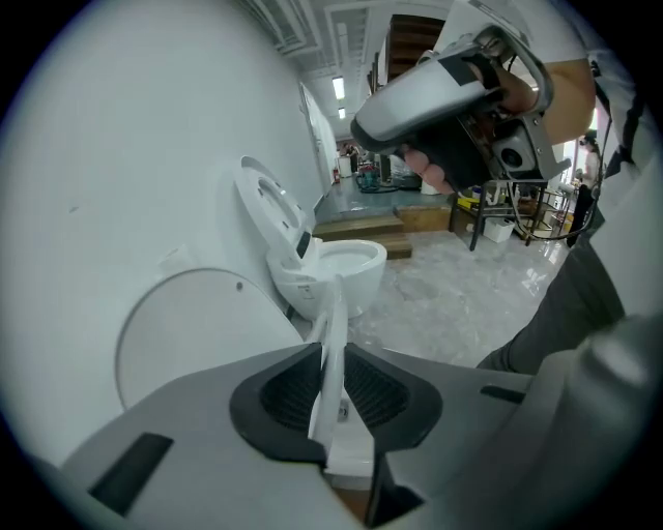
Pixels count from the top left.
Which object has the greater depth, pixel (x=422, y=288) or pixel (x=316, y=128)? pixel (x=316, y=128)
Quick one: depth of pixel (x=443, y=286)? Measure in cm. 103.3
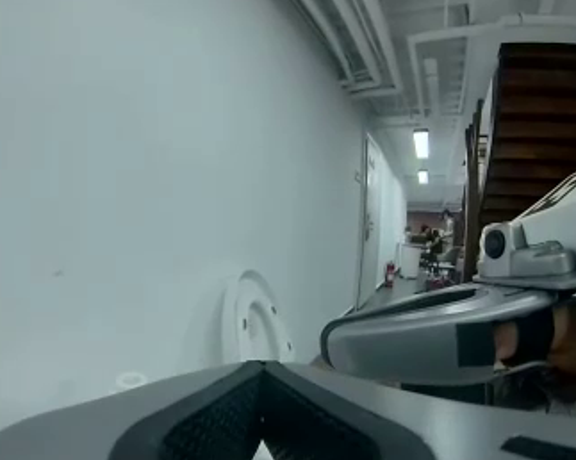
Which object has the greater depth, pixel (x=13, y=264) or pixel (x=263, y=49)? pixel (x=263, y=49)
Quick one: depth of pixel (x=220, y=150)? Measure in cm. 102.2
